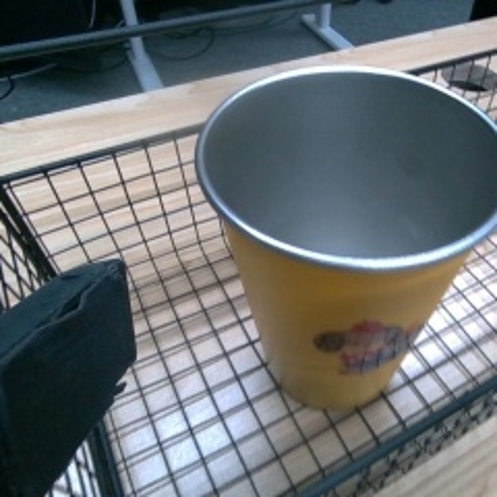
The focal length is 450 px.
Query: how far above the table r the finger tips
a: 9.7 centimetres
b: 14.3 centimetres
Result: a: 9.7 centimetres
